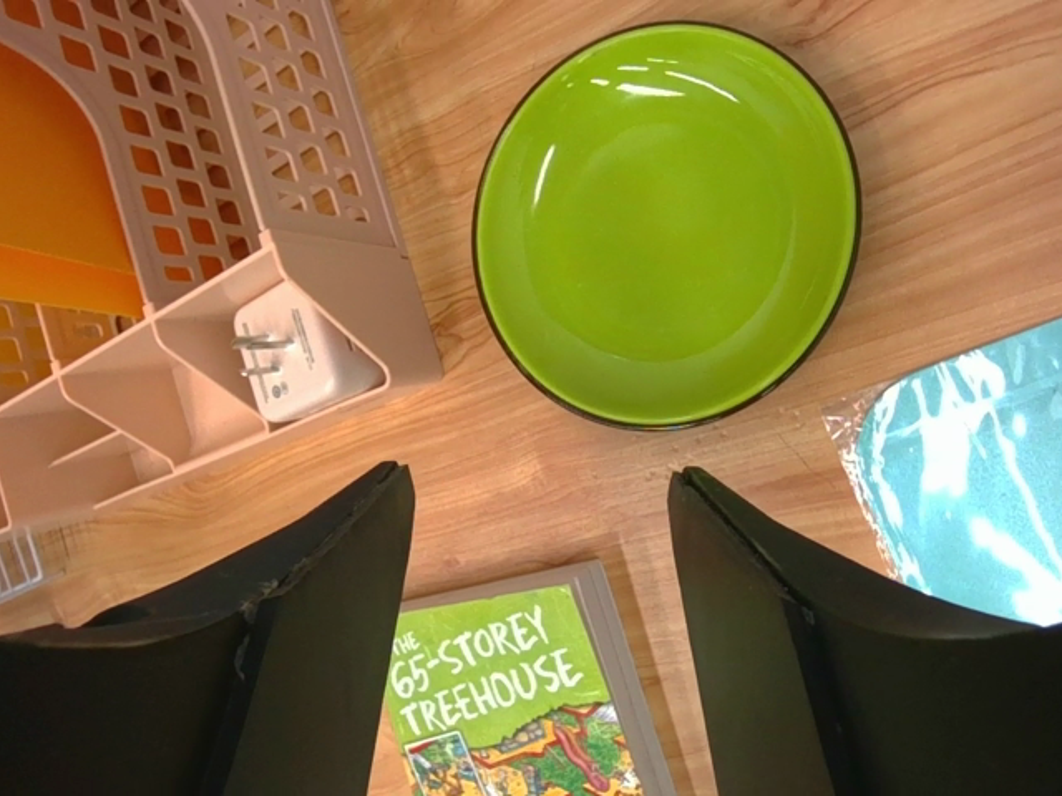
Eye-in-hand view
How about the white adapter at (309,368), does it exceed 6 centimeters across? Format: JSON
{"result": false}
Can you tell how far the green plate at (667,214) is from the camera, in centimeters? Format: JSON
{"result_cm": 28.7}
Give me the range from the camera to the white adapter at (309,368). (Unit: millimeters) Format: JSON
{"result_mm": 311}
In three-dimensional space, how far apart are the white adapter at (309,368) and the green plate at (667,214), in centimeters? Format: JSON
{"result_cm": 16.5}
